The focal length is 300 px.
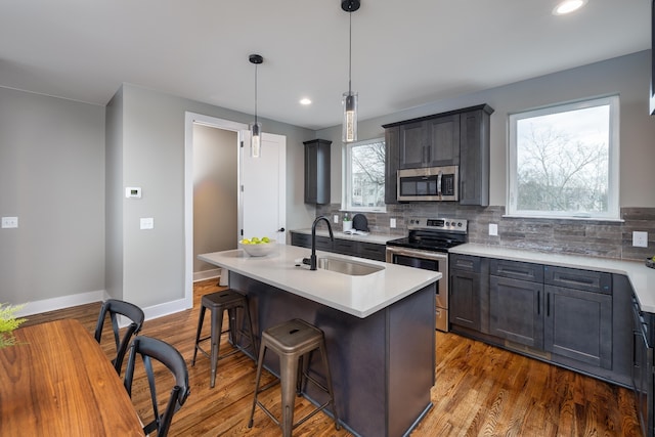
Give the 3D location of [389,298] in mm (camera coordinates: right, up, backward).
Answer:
(311, -401, -1493)

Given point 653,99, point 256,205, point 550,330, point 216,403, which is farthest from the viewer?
point 256,205

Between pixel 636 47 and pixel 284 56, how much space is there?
2.94 m

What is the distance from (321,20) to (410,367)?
2.41 m

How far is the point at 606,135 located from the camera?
2721 millimetres

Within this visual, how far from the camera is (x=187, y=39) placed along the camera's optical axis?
240cm

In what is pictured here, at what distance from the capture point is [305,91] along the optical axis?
350 cm

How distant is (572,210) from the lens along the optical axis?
2.91 metres

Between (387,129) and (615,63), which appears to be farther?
(387,129)

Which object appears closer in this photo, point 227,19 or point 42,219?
point 227,19

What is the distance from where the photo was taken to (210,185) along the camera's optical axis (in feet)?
17.7

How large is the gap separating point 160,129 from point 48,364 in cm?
298

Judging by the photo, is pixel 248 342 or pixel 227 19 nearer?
pixel 227 19

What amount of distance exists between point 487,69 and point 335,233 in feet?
9.04

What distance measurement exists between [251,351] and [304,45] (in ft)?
8.76

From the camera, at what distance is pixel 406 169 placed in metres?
3.74

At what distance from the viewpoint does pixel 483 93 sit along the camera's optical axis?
3389 mm

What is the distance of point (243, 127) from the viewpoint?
4254 millimetres

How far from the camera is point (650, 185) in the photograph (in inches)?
97.5

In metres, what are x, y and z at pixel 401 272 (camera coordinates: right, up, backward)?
(0.50, -0.37, -2.02)

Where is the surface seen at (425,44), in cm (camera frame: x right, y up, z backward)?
(80, 143, -244)

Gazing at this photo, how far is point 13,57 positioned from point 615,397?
5.68 meters

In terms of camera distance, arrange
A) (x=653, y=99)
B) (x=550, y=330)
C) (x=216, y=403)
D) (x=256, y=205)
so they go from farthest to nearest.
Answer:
(x=256, y=205), (x=550, y=330), (x=216, y=403), (x=653, y=99)
